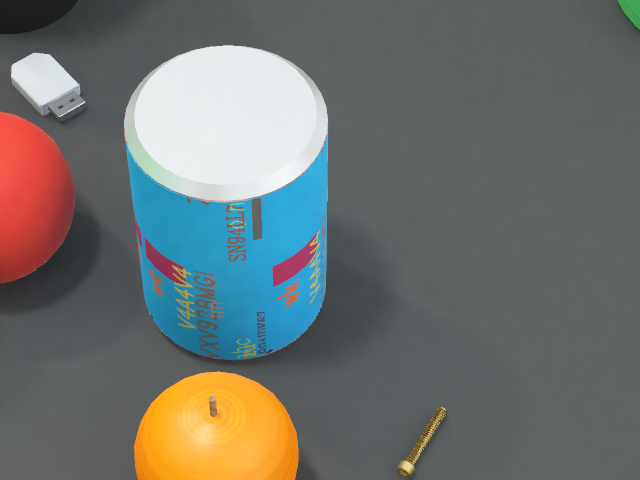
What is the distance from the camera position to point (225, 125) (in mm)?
677

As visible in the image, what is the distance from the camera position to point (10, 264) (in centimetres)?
73.7

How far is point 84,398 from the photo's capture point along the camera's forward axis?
2.419ft

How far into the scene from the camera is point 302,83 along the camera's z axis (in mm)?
690

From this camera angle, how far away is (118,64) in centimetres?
84.3

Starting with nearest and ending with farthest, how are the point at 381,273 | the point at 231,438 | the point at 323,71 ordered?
the point at 231,438
the point at 381,273
the point at 323,71

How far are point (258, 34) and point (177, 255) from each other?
188mm

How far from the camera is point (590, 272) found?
77.5cm

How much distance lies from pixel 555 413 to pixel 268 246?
0.446 feet

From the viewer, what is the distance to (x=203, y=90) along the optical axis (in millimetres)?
687

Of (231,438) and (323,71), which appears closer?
(231,438)

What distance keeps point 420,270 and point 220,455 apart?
0.494 feet

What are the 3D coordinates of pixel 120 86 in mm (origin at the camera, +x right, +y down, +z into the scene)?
(-88, -68, 835)

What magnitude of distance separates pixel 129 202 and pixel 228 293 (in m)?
0.106

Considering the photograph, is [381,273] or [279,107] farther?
[381,273]

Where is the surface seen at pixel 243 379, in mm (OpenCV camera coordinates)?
(-28, 51, 687)

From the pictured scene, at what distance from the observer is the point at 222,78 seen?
0.691 metres
